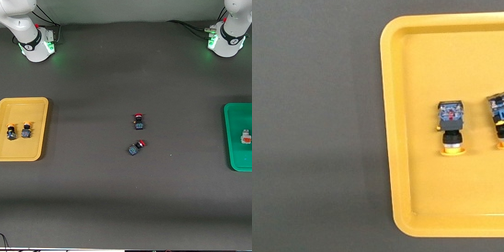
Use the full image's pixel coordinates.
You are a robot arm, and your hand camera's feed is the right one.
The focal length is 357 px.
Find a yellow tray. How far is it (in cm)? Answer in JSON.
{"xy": [427, 106], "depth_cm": 53.8}
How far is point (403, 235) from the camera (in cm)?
60.6
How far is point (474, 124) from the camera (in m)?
0.541
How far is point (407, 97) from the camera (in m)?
0.536
